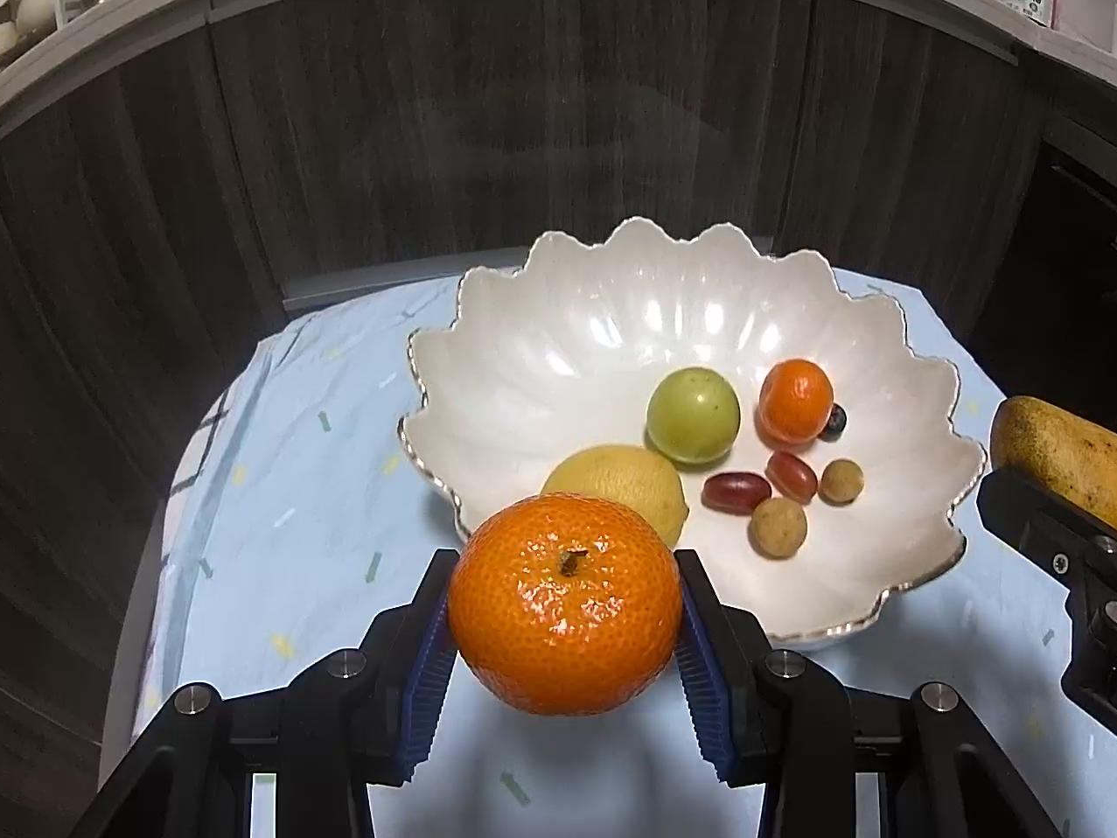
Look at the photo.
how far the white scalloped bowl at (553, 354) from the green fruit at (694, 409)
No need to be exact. 103 millimetres.
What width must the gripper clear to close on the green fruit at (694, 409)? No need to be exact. 46 millimetres.
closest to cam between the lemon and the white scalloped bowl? The lemon.
